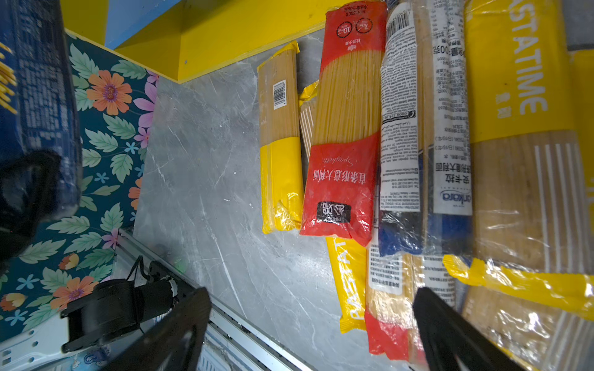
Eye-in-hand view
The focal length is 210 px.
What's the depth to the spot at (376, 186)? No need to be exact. approx. 23 centimeters
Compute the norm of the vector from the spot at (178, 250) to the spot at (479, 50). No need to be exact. approx. 59 centimeters
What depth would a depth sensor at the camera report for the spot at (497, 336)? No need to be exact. approx. 18 centimeters
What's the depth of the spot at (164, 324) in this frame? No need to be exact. approx. 7 centimeters
